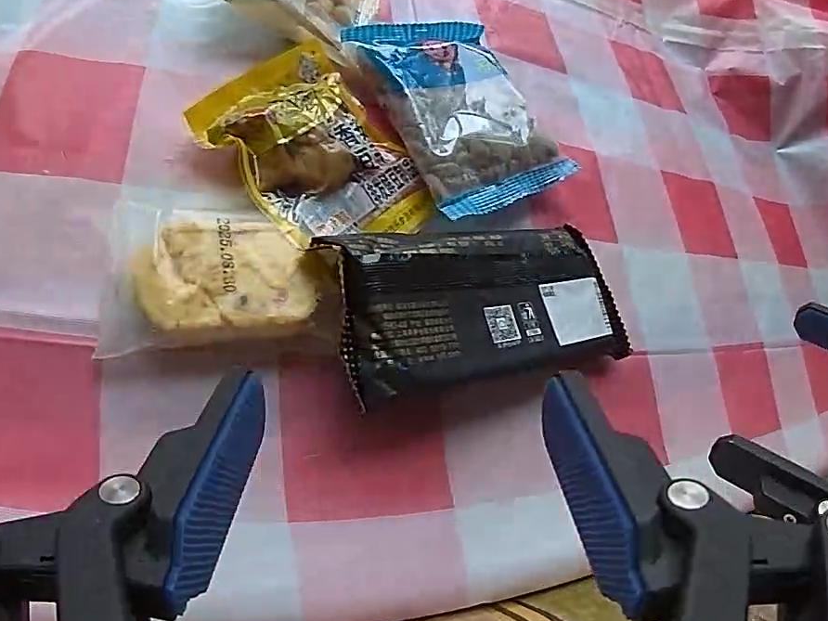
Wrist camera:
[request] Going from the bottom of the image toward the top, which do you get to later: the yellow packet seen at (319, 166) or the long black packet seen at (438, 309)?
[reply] the yellow packet
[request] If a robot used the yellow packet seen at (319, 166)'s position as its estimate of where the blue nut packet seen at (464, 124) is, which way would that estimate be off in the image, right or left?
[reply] left
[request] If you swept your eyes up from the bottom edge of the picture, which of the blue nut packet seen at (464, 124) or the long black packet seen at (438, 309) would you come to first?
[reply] the long black packet
